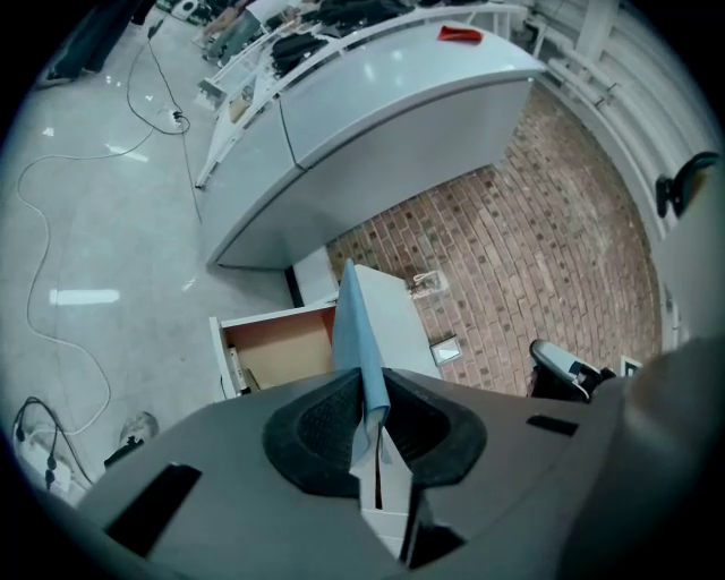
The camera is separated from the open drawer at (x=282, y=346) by 15.9 inches.
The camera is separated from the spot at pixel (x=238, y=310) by 28.1 inches.
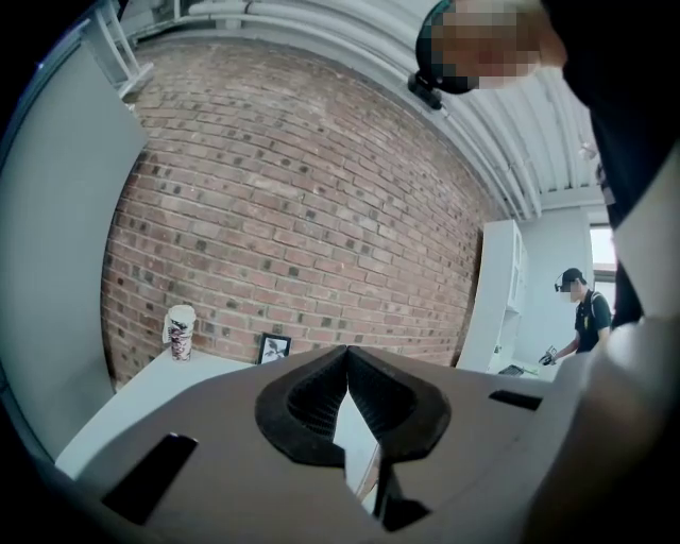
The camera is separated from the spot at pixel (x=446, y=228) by 36.8 inches.
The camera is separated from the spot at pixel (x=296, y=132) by 22.0 inches.
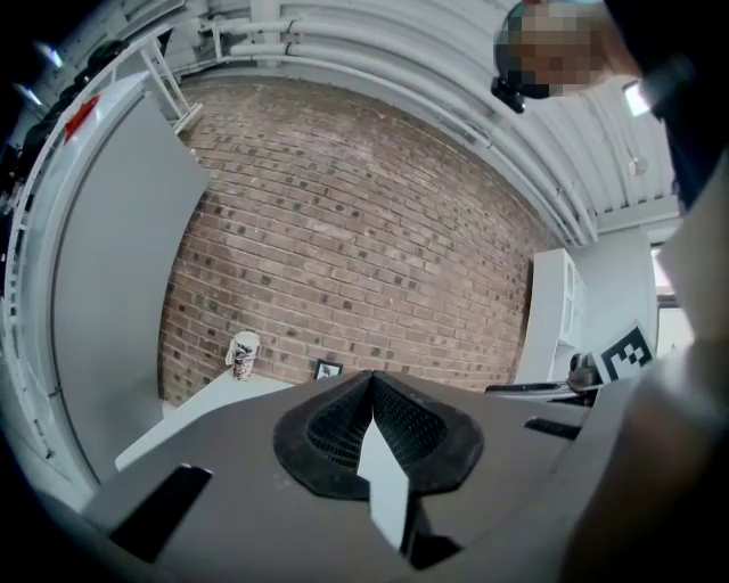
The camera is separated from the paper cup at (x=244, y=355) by 20.0 inches.
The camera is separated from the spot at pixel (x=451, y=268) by 34.5 inches.
